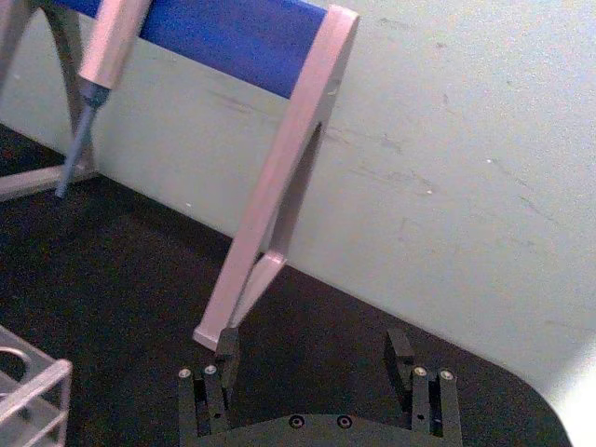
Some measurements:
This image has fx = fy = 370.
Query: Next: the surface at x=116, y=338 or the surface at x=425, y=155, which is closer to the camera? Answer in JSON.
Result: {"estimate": "surface at x=116, y=338"}
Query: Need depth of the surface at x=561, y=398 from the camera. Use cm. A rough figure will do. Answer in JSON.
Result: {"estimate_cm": 42}
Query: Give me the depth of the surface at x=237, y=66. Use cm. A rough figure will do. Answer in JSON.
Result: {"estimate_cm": 28}
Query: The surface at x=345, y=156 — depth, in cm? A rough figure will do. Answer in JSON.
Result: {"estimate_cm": 40}
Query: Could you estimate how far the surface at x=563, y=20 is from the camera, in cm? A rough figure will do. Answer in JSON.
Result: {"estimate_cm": 31}
